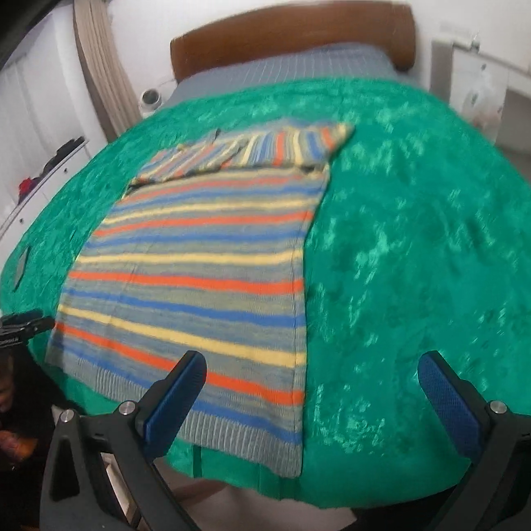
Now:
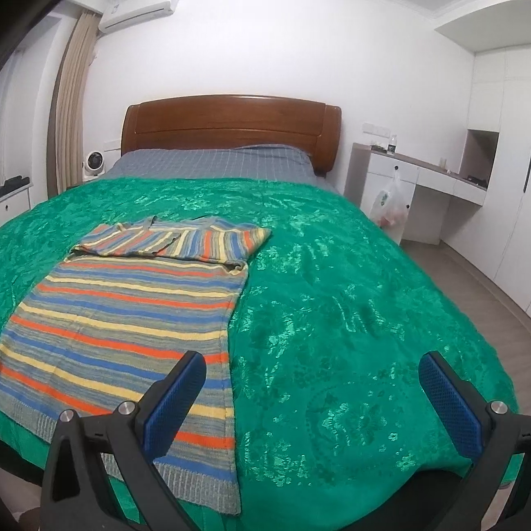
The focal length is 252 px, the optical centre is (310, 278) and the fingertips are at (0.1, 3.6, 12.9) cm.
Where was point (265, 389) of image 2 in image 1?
[348, 328]
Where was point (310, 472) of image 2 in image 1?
[386, 441]
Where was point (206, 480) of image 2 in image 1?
[267, 438]
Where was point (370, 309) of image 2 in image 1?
[478, 224]
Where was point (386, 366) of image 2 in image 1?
[495, 305]
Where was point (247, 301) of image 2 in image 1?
[329, 208]
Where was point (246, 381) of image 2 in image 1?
[325, 317]
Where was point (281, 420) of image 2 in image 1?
[363, 371]
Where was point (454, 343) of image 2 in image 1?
out of view
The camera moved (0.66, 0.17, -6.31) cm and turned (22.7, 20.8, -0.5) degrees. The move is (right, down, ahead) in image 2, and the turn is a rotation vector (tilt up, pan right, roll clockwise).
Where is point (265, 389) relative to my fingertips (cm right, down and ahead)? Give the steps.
Match in image 1: (348, 328)
Lens distortion: too large to triangulate
Depth ~ 21.9 cm
Right of the camera ~ -4.2 cm
Down from the camera ~ 10.4 cm
From the fingertips = (right, down, depth) - fingertips = (-4.2, 10.4, 21.9) - (0.1, 3.6, 12.9) = (-4.3, 6.8, 9.0) cm
Between the fingers? no
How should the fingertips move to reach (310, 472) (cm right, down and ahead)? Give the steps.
Match in image 1: (386, 441)
Lens distortion: too large to triangulate
Depth ~ 15.7 cm
Right of the camera ~ 0.0 cm
Down from the camera ~ 15.5 cm
From the fingertips = (right, down, depth) - fingertips = (0.0, 15.5, 15.7) - (0.1, 3.6, 12.9) = (-0.1, 11.9, 2.8) cm
Between the fingers? no
